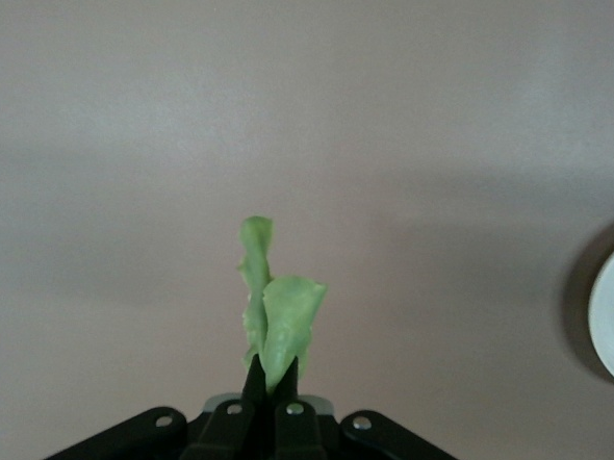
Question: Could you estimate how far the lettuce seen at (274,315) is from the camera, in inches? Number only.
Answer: 5.8

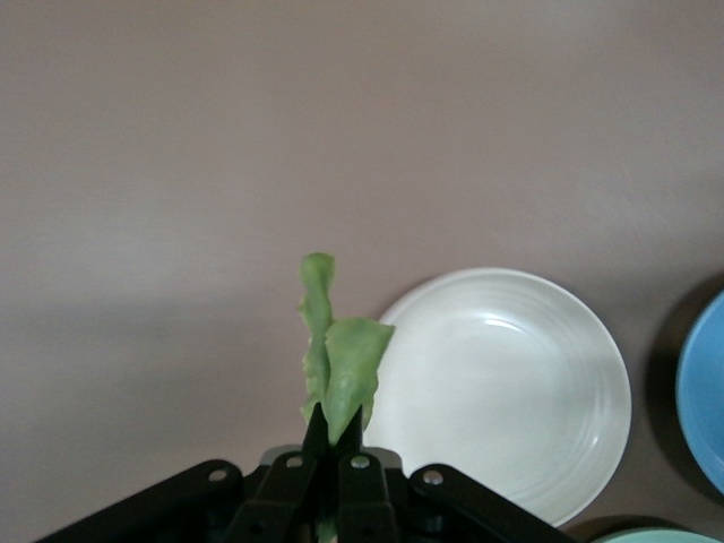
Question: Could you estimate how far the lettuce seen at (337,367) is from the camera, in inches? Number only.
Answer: 5.5

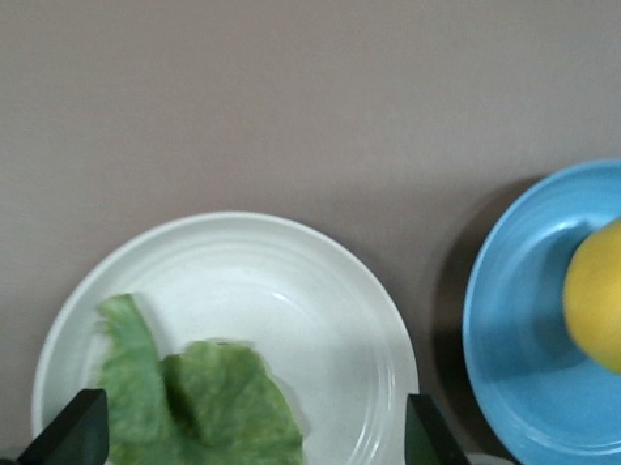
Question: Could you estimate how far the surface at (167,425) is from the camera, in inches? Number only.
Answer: 10.2

